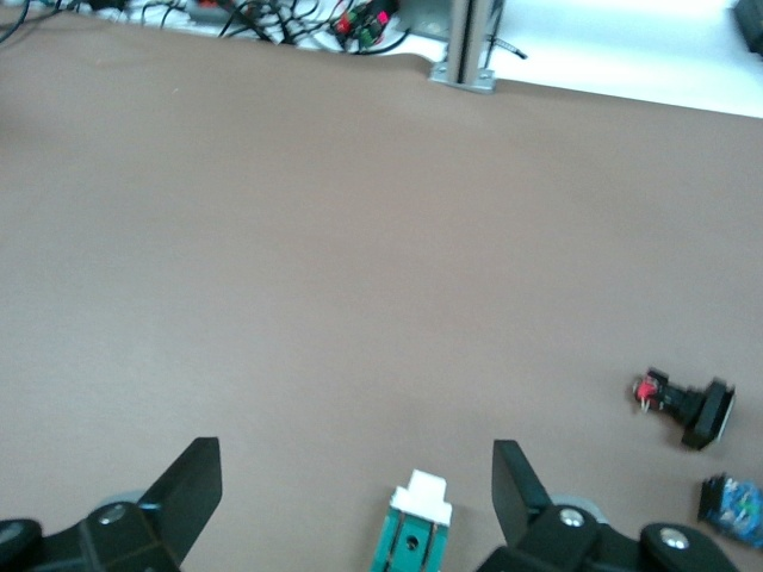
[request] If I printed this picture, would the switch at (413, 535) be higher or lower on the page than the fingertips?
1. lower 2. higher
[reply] 1
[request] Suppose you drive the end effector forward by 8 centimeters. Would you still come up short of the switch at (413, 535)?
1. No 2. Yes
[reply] 2
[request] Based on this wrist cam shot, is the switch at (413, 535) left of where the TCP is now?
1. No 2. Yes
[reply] 1
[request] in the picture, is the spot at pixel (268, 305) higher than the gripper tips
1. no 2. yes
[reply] 2
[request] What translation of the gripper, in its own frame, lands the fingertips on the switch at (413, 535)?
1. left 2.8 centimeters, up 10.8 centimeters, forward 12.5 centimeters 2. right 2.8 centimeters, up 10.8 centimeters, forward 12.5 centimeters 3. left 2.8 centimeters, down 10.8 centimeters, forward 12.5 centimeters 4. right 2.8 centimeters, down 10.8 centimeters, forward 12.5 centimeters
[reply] 4
